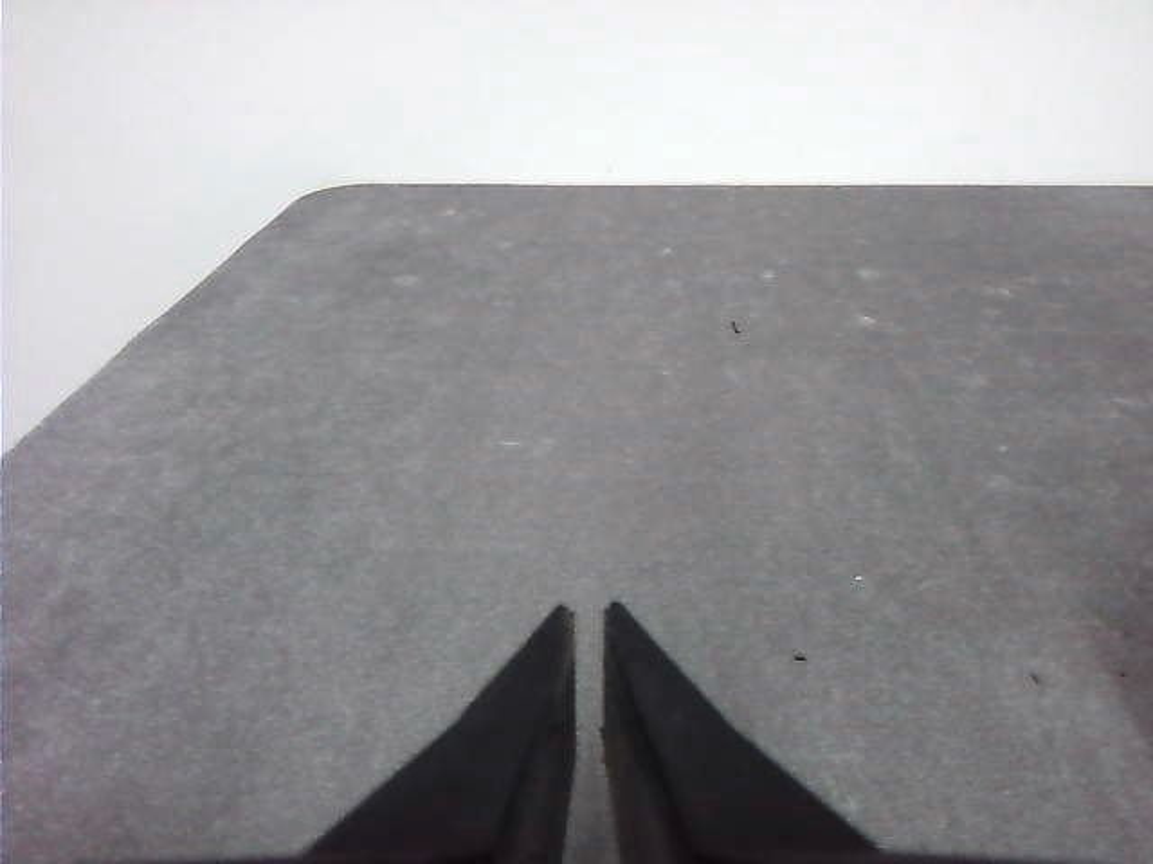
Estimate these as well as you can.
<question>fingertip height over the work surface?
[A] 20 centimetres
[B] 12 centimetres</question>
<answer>B</answer>
